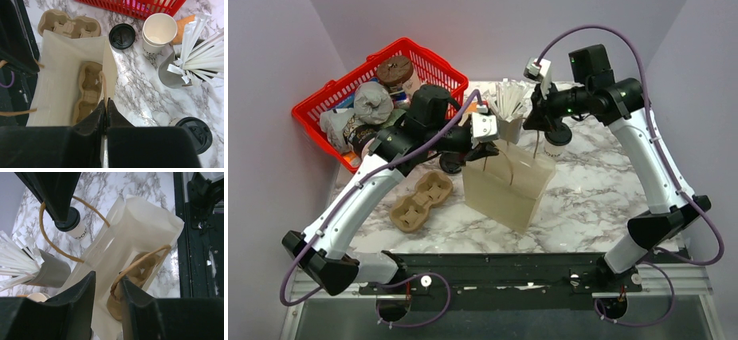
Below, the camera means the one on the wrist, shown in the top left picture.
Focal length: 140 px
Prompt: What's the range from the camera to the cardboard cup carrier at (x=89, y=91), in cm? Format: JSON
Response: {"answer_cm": 44.3}

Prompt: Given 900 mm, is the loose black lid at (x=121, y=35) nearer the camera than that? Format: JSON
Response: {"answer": true}

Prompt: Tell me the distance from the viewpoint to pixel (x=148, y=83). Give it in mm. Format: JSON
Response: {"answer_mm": 472}

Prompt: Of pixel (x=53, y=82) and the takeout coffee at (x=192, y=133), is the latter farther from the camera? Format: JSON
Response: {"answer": true}

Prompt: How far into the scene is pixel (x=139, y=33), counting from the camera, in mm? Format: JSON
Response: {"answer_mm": 496}

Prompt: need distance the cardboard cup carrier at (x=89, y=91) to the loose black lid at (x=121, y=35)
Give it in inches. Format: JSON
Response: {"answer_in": 8.9}

